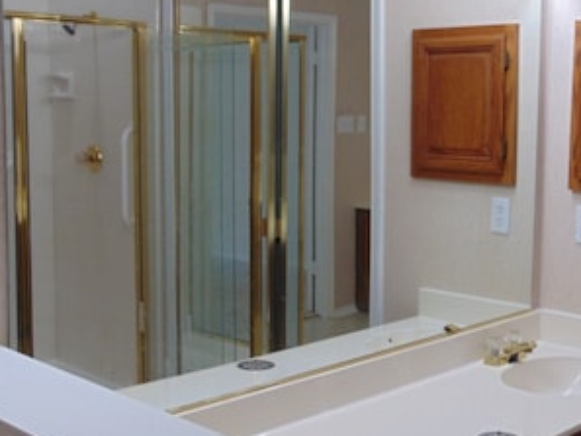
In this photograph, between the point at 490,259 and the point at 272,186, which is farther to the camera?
the point at 490,259

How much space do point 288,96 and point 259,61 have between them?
4.4 inches

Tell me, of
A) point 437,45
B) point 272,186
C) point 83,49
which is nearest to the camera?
point 83,49

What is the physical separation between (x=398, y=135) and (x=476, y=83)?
337 mm

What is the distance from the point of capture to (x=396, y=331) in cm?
239

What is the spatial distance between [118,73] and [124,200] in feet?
0.80

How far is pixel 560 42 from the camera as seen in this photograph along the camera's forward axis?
8.86ft

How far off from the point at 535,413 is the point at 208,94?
3.51ft

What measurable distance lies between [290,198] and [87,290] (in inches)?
21.7

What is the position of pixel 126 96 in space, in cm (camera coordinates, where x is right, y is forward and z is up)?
(-31, 180, 23)

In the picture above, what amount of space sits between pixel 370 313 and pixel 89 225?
83cm

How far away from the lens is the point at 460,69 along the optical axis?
2.55m

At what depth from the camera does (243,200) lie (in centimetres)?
205

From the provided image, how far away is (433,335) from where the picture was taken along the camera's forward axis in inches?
98.2

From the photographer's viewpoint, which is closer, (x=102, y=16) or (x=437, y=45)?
(x=102, y=16)

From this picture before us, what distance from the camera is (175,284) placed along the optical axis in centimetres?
194

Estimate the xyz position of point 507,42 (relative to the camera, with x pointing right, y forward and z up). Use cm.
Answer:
(62, 263, 50)

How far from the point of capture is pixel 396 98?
240cm

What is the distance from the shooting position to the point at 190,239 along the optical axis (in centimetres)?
196

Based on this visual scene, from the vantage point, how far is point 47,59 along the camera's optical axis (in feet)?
5.50

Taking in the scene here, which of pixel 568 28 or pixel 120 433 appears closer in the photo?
pixel 120 433

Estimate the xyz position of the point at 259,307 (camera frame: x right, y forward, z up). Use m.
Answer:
(-0.07, 2.10, -0.20)

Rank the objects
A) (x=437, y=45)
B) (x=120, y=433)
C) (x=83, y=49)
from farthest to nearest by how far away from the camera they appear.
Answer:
(x=437, y=45)
(x=83, y=49)
(x=120, y=433)
